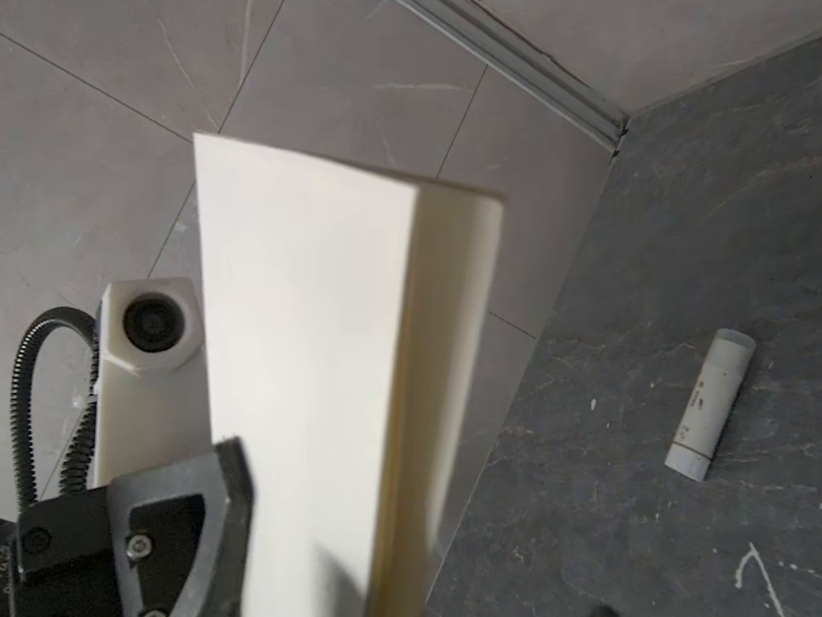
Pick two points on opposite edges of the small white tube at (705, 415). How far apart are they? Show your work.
Physical size ≈ 9.8 cm
Edge pixels: (683, 474), (737, 332)
Apparent size = √((737 - 683)² + (474 - 332)²) = 152 px
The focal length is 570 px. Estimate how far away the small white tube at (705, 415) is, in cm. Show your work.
Depth = focal length × physical size / apparent size = 570 × 9.8 / 152 = 36.8 cm
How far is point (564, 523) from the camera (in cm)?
49.8
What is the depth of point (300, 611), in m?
0.102
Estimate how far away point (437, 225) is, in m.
0.063
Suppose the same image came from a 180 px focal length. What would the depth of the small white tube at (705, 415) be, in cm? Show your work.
Depth = focal length × physical size / apparent size = 180 × 9.8 / 152 = 11.6 cm
